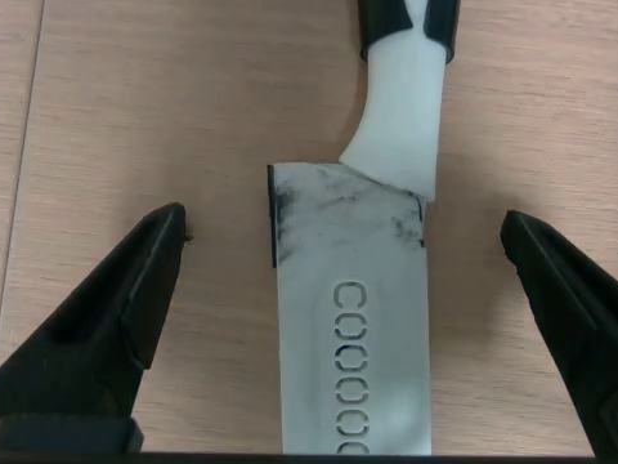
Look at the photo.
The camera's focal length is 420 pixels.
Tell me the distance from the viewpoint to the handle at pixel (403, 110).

5 inches

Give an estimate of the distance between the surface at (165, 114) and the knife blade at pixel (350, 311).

4 inches

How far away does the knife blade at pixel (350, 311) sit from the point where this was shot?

5 inches

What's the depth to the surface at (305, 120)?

6 inches

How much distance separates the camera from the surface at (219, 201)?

6 inches

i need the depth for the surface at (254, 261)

5 inches

